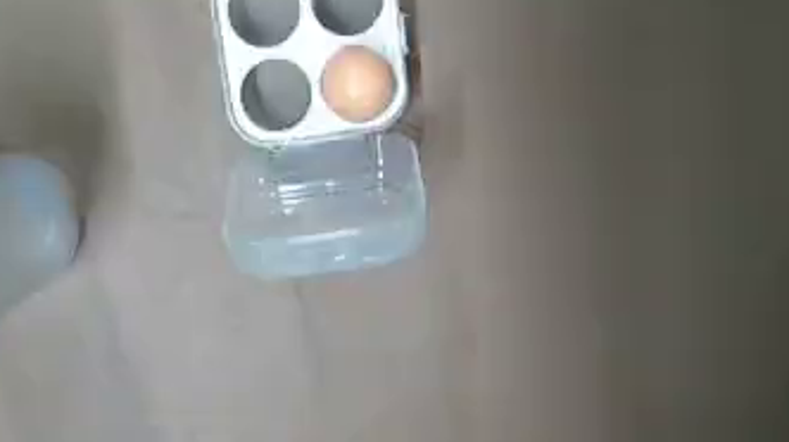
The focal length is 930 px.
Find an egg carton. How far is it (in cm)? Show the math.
Location: (286, 8)
Endpoints: (217, 56), (408, 33)
Size in pixels = sqrt((408 - 217)**2 + (56 - 33)**2) = 192 px
Actual size ~ 10.7 cm
Distance from the camera = focal length * actual size / size in pixels = 930 * 10.7 / 192 = 51.8 cm
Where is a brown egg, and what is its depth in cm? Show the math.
Location: (355, 79)
Endpoints: (332, 57), (384, 109)
Size in pixels = sqrt((384 - 332)**2 + (109 - 57)**2) = 74 px
Actual size ~ 3.9 cm
Distance from the camera = focal length * actual size / size in pixels = 930 * 3.9 / 74 = 49.0 cm
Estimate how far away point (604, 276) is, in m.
0.570
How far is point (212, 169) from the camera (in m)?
0.562
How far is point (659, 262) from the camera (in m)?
0.567
